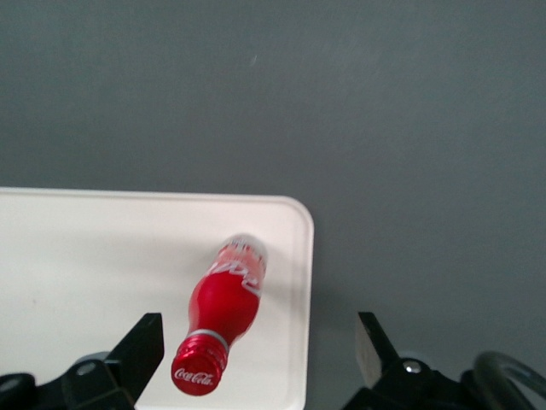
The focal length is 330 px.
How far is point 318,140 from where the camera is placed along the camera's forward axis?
0.325m

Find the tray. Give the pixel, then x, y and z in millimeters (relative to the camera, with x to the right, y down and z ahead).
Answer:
[102, 256], at (-184, 54, 346)

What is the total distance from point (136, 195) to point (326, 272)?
0.213 m

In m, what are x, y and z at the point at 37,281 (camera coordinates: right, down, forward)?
(-0.259, 0.082, 0.351)

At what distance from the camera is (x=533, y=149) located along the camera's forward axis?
324 mm

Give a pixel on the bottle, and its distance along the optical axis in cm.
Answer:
(224, 304), 21.0 cm

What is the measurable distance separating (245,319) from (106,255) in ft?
0.681

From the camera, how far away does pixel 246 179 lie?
0.334 m

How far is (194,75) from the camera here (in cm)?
31.6

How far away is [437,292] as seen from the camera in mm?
352

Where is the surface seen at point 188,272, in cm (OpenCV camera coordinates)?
(-9.3, 7.1, 34.8)

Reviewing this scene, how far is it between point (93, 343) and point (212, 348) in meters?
0.271

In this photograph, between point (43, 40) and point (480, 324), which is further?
point (480, 324)

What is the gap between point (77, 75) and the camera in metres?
0.318

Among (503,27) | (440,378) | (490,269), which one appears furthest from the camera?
(490,269)

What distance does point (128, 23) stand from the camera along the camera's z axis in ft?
1.012

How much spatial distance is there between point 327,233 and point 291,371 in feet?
0.528

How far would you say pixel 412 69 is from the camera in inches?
12.28

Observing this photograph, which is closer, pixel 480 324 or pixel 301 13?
pixel 301 13
